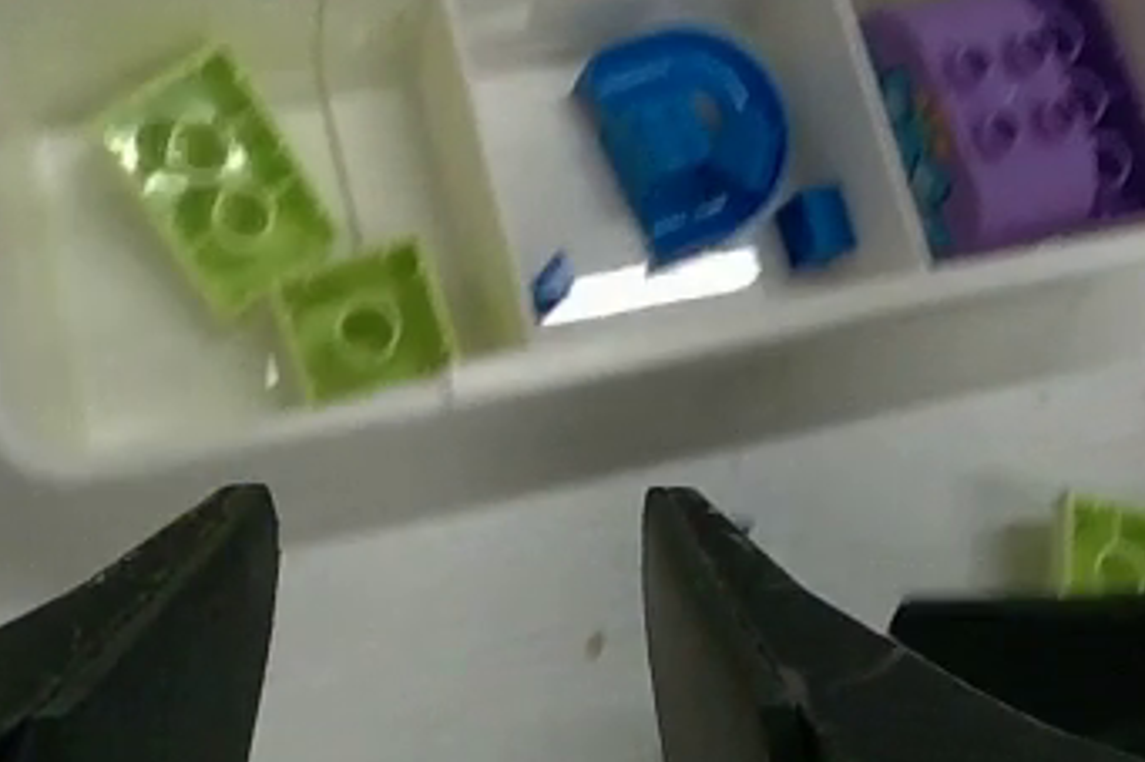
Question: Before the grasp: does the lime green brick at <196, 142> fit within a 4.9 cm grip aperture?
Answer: Yes

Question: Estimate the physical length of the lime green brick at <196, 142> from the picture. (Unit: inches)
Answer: 1.8 in

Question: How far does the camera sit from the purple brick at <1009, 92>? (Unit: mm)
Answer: 284 mm

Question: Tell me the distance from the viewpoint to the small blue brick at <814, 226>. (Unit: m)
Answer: 0.293 m

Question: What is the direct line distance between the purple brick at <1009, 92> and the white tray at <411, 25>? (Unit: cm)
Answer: 13.0 cm

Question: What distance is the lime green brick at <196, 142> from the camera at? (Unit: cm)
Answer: 26.3 cm

